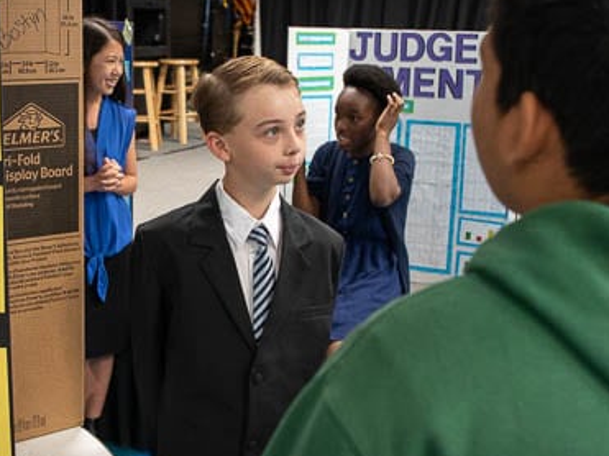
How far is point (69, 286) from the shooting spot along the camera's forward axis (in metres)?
1.62

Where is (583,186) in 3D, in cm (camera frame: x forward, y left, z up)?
(65, -18, 3)

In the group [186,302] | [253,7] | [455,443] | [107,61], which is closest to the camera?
[455,443]

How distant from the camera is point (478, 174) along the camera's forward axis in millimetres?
3990

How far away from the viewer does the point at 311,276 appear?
169cm

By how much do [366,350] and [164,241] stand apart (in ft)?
3.58

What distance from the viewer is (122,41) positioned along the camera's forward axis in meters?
3.10

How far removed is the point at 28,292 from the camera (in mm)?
1569

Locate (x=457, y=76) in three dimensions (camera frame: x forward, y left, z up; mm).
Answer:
(3912, -608, 613)

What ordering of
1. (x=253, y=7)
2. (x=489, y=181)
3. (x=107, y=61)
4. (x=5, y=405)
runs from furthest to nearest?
(x=253, y=7), (x=107, y=61), (x=5, y=405), (x=489, y=181)

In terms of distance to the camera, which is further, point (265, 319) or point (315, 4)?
point (315, 4)

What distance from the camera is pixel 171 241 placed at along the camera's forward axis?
1644 millimetres

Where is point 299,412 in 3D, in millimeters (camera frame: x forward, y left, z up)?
(630, 4, -127)

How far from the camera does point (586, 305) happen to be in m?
0.59

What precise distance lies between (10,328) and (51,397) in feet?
0.59

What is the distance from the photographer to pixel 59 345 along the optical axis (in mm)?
1589

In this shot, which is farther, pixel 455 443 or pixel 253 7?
pixel 253 7

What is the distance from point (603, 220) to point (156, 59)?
7160mm

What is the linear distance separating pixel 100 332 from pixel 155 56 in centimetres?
363

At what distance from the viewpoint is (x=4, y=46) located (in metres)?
1.52

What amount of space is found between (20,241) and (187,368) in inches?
14.7

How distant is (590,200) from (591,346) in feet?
0.35

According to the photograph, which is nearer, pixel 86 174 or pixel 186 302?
pixel 186 302
